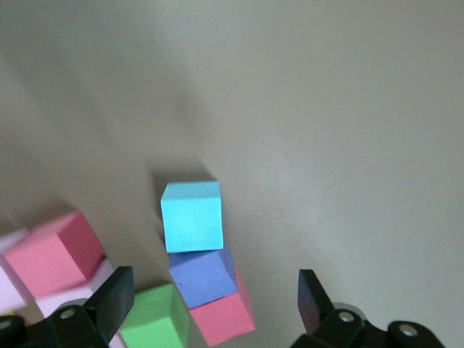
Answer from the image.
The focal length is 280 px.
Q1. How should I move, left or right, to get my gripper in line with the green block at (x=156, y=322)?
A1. left

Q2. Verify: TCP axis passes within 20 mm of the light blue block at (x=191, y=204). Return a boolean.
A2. false

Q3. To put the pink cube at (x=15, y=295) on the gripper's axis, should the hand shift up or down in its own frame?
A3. down

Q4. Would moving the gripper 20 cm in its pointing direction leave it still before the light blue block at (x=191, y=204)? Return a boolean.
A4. false

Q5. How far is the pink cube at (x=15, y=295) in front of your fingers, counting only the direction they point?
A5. around 12.1 cm

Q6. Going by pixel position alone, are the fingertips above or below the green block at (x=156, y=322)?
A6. above

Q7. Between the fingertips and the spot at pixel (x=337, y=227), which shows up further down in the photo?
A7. the fingertips

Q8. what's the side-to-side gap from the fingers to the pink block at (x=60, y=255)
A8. 16.8 cm left

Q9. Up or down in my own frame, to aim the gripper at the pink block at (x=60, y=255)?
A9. down

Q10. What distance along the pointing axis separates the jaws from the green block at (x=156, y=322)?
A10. around 14.7 cm

